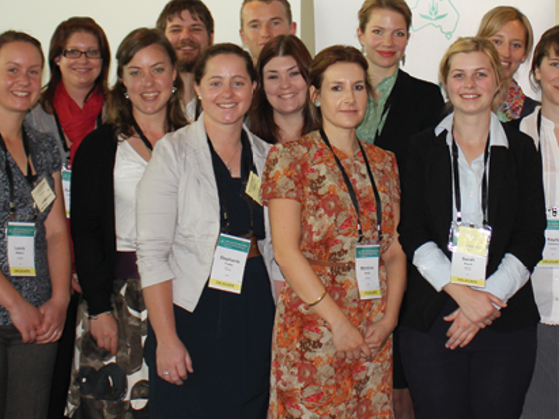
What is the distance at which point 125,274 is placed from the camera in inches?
100.0

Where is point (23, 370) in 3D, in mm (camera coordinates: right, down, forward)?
(-856, 545, 2417)

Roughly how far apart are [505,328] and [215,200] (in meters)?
1.02

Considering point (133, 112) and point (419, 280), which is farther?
point (133, 112)

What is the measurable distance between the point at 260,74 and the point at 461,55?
72 cm

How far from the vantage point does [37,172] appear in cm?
256

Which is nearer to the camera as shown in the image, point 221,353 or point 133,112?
point 221,353

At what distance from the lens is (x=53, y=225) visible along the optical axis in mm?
2566

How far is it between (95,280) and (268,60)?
983mm

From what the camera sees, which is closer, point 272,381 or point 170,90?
point 272,381

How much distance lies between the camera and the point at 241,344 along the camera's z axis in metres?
2.18

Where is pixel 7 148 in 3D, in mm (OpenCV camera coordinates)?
(-929, -208, 2479)

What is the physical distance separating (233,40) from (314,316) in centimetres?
301

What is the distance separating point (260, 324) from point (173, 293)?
0.96ft

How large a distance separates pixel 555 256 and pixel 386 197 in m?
0.64

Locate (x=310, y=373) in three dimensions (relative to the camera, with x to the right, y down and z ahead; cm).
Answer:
(10, 50, 209)

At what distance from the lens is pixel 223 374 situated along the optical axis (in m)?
2.17

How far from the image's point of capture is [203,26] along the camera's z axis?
3.28 meters

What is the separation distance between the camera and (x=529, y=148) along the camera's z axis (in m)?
2.28

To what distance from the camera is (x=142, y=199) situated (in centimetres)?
222

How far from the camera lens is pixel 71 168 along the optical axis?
9.08 ft
